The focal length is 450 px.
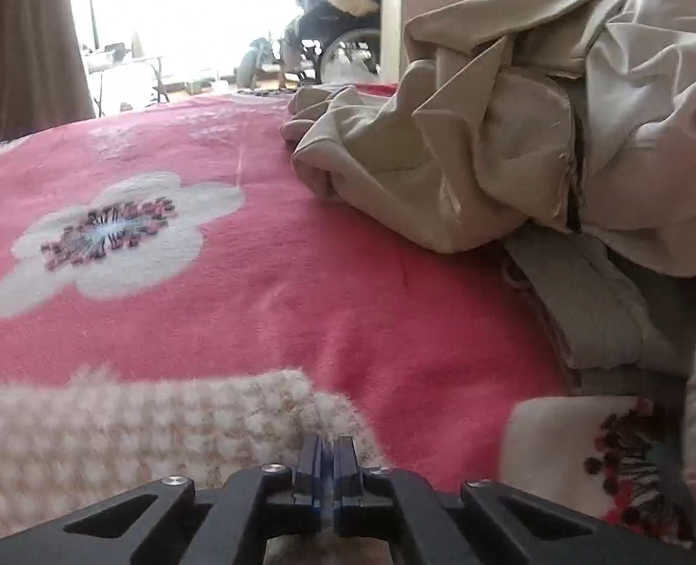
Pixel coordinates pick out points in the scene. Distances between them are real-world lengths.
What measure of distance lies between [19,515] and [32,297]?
258 mm

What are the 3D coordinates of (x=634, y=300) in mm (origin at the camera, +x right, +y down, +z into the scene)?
(177, 6, 241)

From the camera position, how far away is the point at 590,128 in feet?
0.892

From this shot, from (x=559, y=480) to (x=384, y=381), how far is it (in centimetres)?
10.8

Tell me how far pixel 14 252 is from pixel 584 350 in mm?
496

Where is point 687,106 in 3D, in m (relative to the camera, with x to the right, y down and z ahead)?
(0.199, -0.112, 0.198)

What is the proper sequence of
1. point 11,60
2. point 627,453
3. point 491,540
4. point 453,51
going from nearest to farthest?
point 491,540, point 627,453, point 453,51, point 11,60

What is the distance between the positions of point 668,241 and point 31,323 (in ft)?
1.485

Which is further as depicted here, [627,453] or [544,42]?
[544,42]

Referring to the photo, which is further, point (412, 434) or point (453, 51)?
point (453, 51)

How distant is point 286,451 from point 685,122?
0.898ft

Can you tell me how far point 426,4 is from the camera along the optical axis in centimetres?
147.9

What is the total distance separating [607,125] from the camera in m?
0.259

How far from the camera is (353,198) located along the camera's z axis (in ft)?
1.283

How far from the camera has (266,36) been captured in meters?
2.243

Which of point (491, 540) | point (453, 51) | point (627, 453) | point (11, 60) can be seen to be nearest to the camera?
point (491, 540)

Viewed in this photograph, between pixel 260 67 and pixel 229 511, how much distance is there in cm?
246.5

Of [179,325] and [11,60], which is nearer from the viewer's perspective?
[179,325]

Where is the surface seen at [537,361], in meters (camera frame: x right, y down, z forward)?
(0.115, 0.045, 0.256)

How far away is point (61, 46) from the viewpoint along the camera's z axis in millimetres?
1248

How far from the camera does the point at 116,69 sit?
6.076 ft

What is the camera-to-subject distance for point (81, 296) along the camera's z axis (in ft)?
1.010

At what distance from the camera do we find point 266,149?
0.552 m
